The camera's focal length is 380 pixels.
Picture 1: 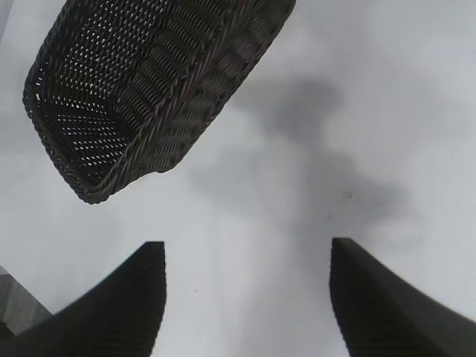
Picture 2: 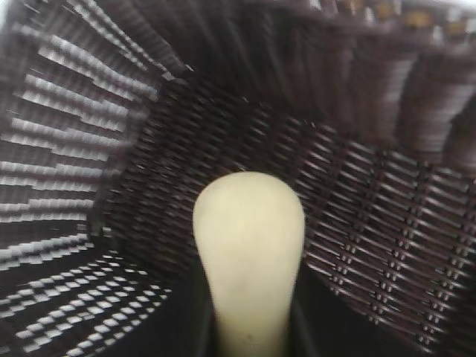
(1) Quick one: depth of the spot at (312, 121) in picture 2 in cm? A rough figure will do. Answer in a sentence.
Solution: The distance from the camera to the spot at (312, 121) in picture 2 comes out to 21 centimetres.
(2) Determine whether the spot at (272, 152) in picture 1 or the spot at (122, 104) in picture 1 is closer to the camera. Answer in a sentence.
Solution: Between the spot at (122, 104) in picture 1 and the spot at (272, 152) in picture 1, the nearer to the camera turns out to be the spot at (272, 152) in picture 1.
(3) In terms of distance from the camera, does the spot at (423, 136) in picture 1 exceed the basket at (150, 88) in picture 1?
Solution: no
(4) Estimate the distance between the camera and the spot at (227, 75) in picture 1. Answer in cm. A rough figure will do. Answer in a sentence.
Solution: Looking through the camera, the spot at (227, 75) in picture 1 is about 32 centimetres away.
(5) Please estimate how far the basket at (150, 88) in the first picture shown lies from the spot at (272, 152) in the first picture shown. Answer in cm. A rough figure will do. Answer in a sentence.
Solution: A straight line from the basket at (150, 88) in the first picture shown to the spot at (272, 152) in the first picture shown would be 16 centimetres long.
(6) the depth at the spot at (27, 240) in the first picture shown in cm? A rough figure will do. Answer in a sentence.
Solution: In camera coordinates, the spot at (27, 240) in the first picture shown has a depth of 51 centimetres.
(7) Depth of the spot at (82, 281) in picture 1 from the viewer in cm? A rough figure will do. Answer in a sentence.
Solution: The spot at (82, 281) in picture 1 sits 45 centimetres from the camera.
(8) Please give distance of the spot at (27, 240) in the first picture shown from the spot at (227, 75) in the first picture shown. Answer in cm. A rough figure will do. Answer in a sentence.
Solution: The spot at (27, 240) in the first picture shown and the spot at (227, 75) in the first picture shown are 37 centimetres apart.
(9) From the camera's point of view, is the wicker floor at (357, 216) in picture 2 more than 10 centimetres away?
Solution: yes
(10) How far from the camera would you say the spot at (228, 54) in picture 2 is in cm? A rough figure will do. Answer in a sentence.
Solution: The camera is separated from the spot at (228, 54) in picture 2 by 19 centimetres.
